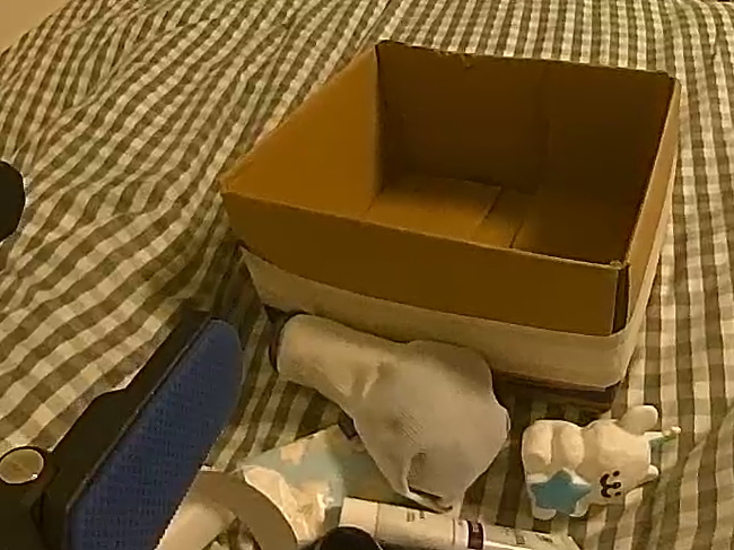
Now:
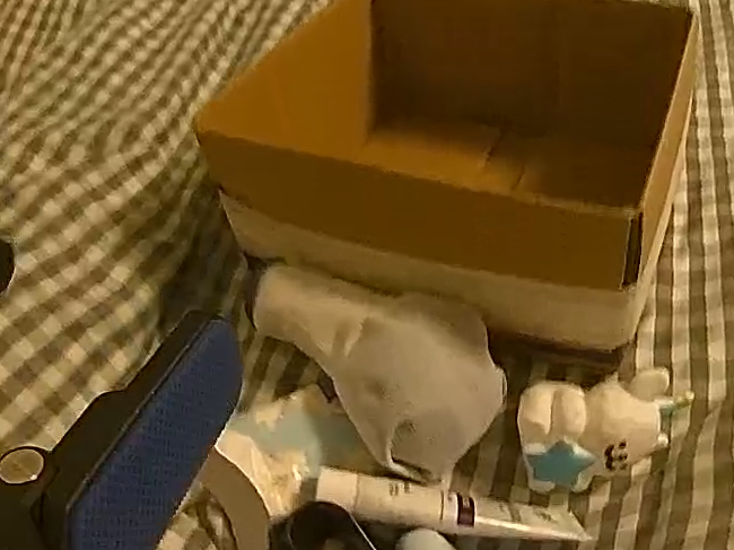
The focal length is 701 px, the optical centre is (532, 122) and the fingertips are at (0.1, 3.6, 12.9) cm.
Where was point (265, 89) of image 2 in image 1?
[281, 156]
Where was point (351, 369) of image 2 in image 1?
[369, 410]
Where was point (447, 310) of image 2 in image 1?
[454, 354]
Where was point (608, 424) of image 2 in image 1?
[602, 456]
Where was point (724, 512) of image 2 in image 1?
[707, 529]
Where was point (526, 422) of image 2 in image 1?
[529, 455]
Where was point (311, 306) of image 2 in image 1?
[329, 353]
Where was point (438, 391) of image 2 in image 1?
[447, 426]
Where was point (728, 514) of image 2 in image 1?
[711, 531]
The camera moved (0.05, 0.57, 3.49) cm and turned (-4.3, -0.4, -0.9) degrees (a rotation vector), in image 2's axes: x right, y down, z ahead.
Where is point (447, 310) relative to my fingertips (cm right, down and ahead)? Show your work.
Match in image 1: (454, 354)
Lens distortion: too large to triangulate
Depth ≈ 29.5 cm
Right of the camera ≈ -3.7 cm
Down from the camera ≈ 8.1 cm
From the fingertips = (right, down, depth) − fingertips = (-3.7, 8.1, 29.5) − (0.1, 3.6, 12.9) = (-3.8, 4.5, 16.6) cm
Would closing now pinch that exact spot? no
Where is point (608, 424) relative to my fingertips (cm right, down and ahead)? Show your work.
Match in image 1: (602, 456)
Lens distortion: too large to triangulate
Depth ≈ 26.7 cm
Right of the camera ≈ 3.1 cm
Down from the camera ≈ 12.4 cm
From the fingertips = (right, down, depth) − fingertips = (3.1, 12.4, 26.7) − (0.1, 3.6, 12.9) = (3.0, 8.8, 13.8) cm
Would closing now pinch that exact spot? no
